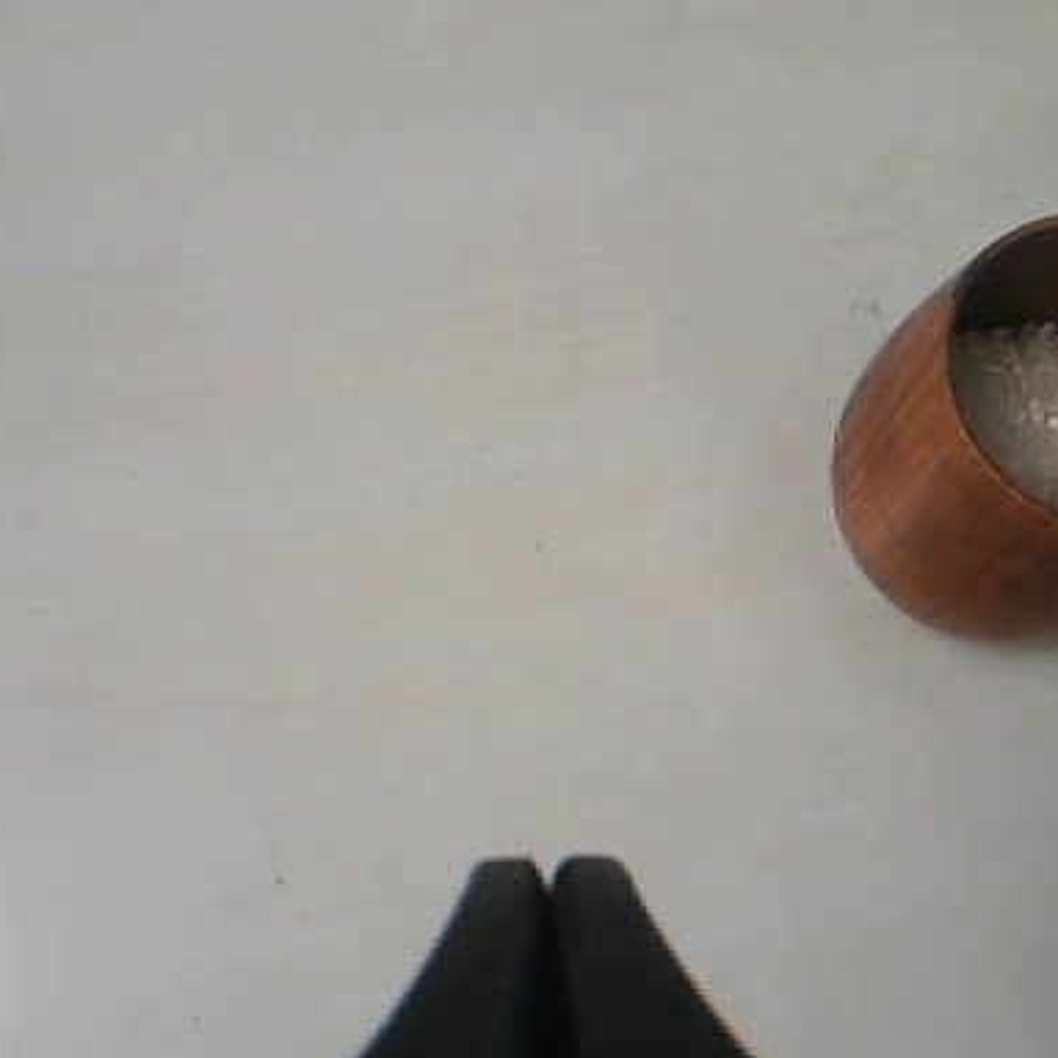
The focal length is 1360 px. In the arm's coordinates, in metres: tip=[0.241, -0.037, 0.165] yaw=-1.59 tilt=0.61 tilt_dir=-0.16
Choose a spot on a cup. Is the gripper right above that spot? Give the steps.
Cup: at (987, 564)
Spot straight below the gripper: (454, 954)
Gap right in the image: about 0.097 m
Gap up in the image: about 0.072 m
Image right, in the arm's axes = (cos(yaw), sin(yaw)) = (cos(-1.59), sin(-1.59)) = (-0.019, -1.000)
Image up, in the arm's axes = (-sin(yaw), cos(yaw)) = (1.000, -0.019)
Move = gap right * image right + gap up * image up = 0.097 * (-0.019, -1.000) + 0.072 * (1.000, -0.019) = (0.070, -0.098) m
Goal = tip + move = (0.241, -0.037) + (0.070, -0.098) = (0.311, -0.135) m
Distance to move = sqrt(0.070^2 + (-0.098)^2) = 0.120 m
Lined up (within 0.02 m)? 0.120 >= 0.02, so no
